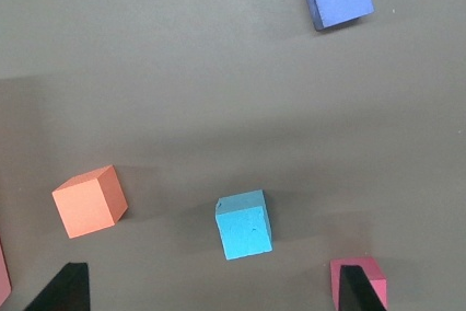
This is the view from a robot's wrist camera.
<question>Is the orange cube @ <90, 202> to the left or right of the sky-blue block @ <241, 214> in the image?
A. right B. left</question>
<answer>B.</answer>
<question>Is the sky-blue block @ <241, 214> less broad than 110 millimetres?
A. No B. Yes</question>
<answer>B.</answer>
